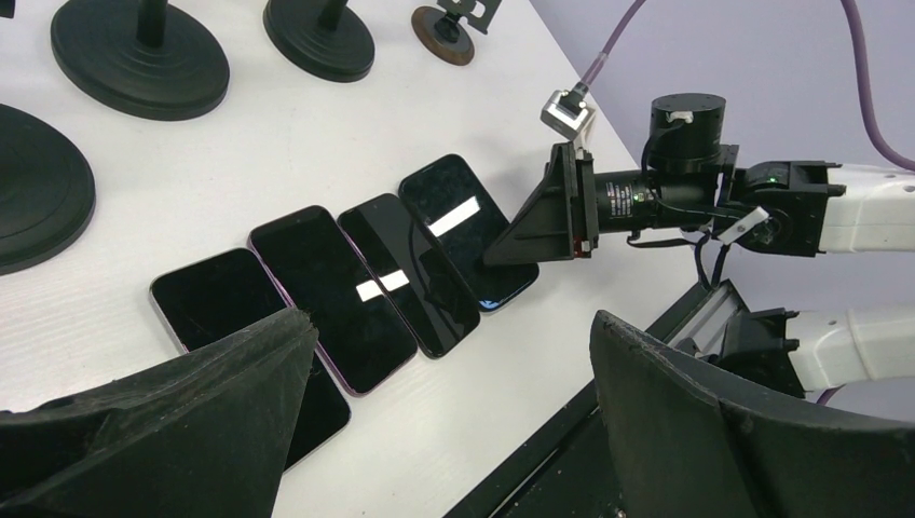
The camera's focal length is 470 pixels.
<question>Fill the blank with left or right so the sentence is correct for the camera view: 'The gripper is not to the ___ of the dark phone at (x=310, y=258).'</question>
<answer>left</answer>
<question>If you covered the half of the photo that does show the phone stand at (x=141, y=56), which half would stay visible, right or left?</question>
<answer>right</answer>
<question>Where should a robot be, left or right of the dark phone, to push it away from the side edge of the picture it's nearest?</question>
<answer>left</answer>
